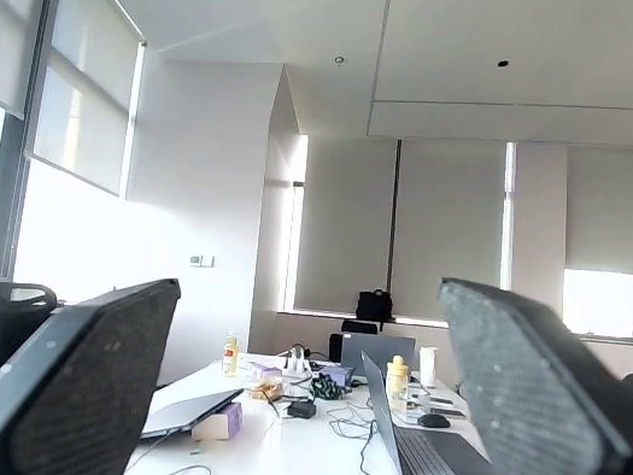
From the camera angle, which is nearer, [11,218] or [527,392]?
[527,392]

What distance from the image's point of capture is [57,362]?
0.195 feet

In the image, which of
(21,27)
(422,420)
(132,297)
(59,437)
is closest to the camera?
(59,437)

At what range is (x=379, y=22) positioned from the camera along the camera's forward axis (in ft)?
7.038

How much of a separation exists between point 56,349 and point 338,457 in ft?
2.955

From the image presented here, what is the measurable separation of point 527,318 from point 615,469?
0.028 metres

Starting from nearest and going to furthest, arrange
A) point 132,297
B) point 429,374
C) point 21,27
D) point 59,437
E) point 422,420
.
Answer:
point 59,437 → point 132,297 → point 422,420 → point 429,374 → point 21,27

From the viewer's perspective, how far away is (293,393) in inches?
49.97

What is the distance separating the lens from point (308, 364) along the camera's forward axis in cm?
159.2

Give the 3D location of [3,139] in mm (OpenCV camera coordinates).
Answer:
(-1470, -459, 1756)

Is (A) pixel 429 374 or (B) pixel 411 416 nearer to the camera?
(B) pixel 411 416

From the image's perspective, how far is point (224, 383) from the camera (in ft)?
4.458

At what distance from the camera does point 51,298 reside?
5.416 feet

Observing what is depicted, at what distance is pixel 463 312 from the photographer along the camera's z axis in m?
0.088

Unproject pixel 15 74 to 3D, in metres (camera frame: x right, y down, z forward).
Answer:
(-1.416, -0.766, 1.777)

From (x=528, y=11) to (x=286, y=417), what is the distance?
2.266 m

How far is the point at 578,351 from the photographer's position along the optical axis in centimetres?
6.2

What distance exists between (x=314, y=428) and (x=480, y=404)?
3.374ft

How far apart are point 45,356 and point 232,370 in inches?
60.60

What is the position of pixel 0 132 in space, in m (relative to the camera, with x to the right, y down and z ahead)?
(-1.472, -0.490, 1.746)

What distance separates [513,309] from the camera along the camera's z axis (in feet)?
0.239

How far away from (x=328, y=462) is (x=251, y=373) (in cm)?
72.7

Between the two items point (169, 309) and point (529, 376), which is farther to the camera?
point (169, 309)
